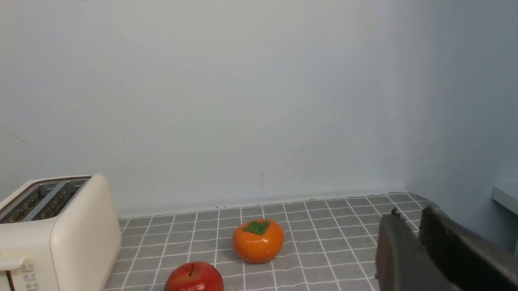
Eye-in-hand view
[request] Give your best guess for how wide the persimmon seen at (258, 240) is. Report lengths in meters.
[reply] I'd put it at 0.085 m.
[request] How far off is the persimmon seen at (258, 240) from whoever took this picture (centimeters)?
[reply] I'd estimate 59.2 cm.
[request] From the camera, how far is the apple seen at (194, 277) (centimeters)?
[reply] About 49.2 cm.
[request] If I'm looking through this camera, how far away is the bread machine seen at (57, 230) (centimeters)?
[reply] Close to 43.5 cm.
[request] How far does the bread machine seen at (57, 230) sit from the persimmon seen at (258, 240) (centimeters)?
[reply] They're about 28.6 cm apart.
